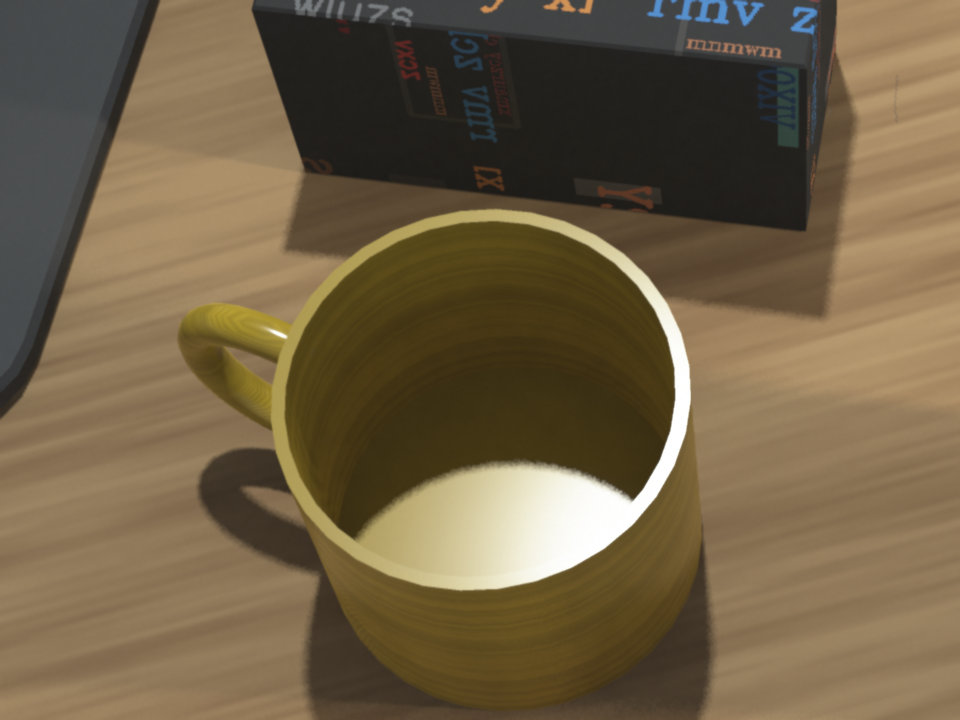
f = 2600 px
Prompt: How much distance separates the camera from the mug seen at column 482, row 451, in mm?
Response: 643 millimeters.

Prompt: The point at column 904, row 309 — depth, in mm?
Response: 652 millimeters.

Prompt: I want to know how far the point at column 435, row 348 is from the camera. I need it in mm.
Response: 635 millimeters.

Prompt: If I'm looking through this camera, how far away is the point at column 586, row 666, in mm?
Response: 600 millimeters.

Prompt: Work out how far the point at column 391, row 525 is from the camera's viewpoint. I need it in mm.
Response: 637 millimeters.

